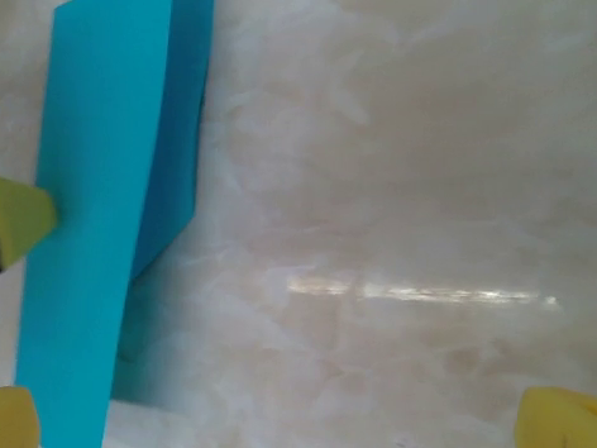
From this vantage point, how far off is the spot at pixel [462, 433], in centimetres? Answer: About 14.0 cm
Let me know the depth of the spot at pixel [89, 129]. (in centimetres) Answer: About 18.4 cm
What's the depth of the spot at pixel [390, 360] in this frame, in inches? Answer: About 5.9 in
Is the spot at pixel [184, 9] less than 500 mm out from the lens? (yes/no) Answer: Yes
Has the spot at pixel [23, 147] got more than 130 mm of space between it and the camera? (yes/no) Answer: Yes
